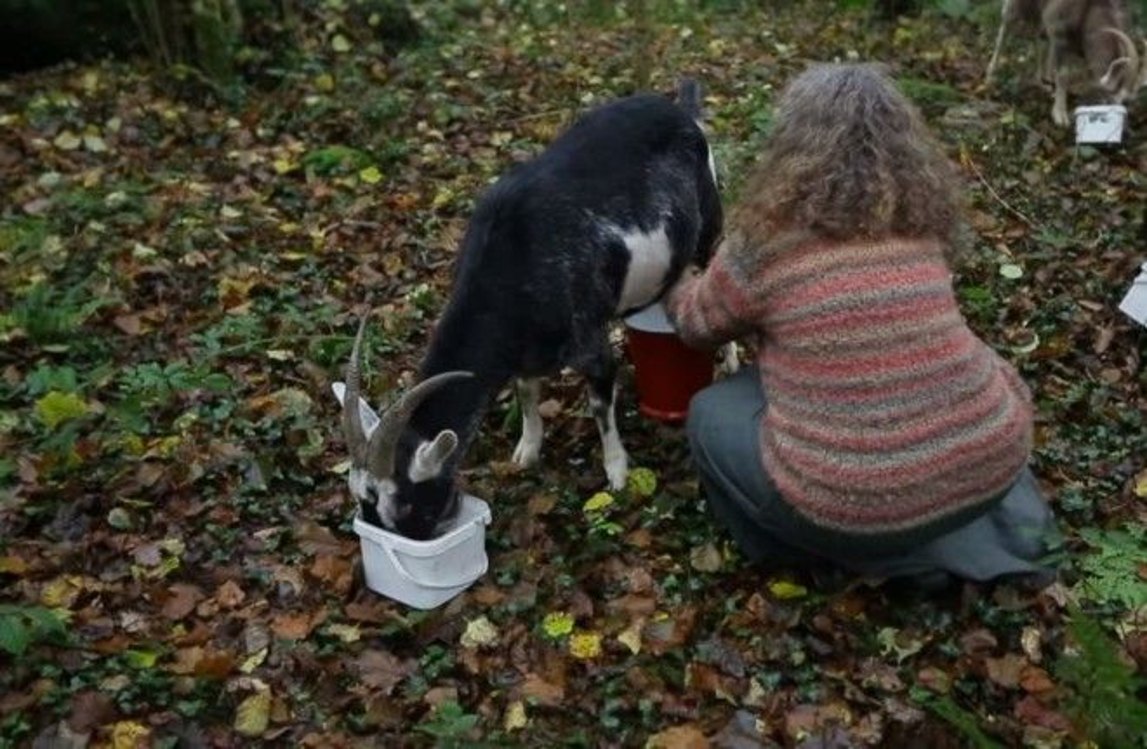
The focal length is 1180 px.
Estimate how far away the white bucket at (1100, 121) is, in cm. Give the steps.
Endpoints: (1074, 125), (1125, 124)
Actual span: about 33.0 cm
Apparent span = sqrt((1125 - 1074)^2 + (125 - 124)^2) = 51 px
Depth = focal length * actual span / apparent span = 1180 * 33.0 / 51 = 763.5 cm
